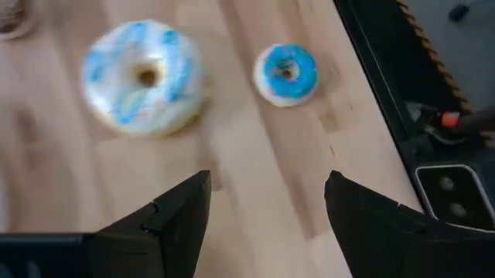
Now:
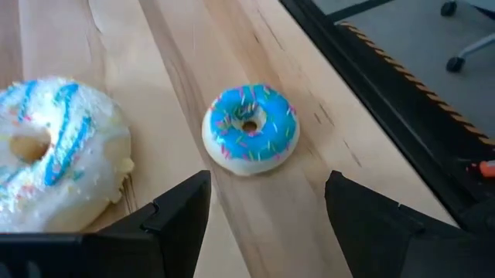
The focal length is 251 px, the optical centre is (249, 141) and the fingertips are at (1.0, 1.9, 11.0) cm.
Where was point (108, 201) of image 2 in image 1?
[193, 114]
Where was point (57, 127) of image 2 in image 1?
[168, 62]
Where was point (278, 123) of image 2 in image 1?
[307, 76]
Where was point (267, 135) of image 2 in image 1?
[299, 83]
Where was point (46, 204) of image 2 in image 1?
[169, 112]
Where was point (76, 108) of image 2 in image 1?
[181, 51]
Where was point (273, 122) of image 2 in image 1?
[304, 75]
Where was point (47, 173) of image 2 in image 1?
[169, 94]
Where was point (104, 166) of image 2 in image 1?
[199, 92]
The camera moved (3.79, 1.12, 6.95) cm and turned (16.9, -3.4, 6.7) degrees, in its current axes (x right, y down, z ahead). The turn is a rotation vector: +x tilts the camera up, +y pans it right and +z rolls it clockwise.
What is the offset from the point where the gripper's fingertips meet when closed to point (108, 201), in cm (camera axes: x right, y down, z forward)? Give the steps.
Same point in image 1: (193, 114)
Lens distortion: small
With the camera's turn undone = (193, 114) rotated by (-16.9, 3.4, -6.7) degrees = (209, 194)
Disparity in x = 209 - 108 = 101 px
Pixels from centre = 209 - 249 = -40 px
Depth = (focal length * move right - pixels from centre * move ahead) / disparity = (251 * 3.79 - (-40) * 6.95) / 101 = (951.29 - (-278)) / 101 = 1229.29 / 101 = 12.2 cm
Right of the camera = (x - centre x) * depth / focal length = (108 - 249) * 12.2 / 251 = -6.9 cm
Down from the camera = (y - centre y) * depth / focal length = (201 - 141) * 12.2 / 251 = 2.9 cm
From the fingertips = (right, down, depth) - fingertips = (-6.9, 2.9, 12.2) - (1.0, 1.9, 11.0) = (-7.9, 1.0, 1.2) cm
Between the fingers? no
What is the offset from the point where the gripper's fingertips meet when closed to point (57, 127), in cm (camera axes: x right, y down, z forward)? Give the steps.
Same point in image 1: (168, 62)
Lens distortion: small
With the camera's turn undone = (168, 62) rotated by (-16.9, 3.4, -6.7) degrees = (183, 147)
Disparity in x = 183 - 57 = 126 px
Pixels from centre = 183 - 249 = -66 px
Depth = (focal length * move right - pixels from centre * move ahead) / disparity = (251 * 3.79 - (-66) * 6.95) / 126 = (951.29 - (-458.7)) / 126 = 1409.99 / 126 = 11.2 cm
Right of the camera = (x - centre x) * depth / focal length = (57 - 249) * 11.2 / 251 = -8.6 cm
Down from the camera = (y - centre y) * depth / focal length = (127 - 141) * 11.2 / 251 = -0.6 cm
From the fingertips = (right, down, depth) - fingertips = (-8.6, -0.6, 11.2) - (1.0, 1.9, 11.0) = (-9.6, -2.5, 0.2) cm
Between the fingers? no
